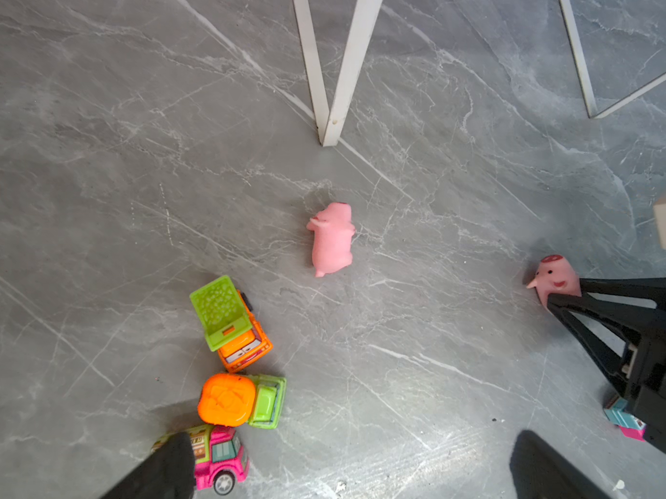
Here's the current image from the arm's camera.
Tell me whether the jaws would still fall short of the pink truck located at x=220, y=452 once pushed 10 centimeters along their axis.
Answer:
No.
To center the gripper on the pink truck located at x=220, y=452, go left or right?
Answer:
Left.
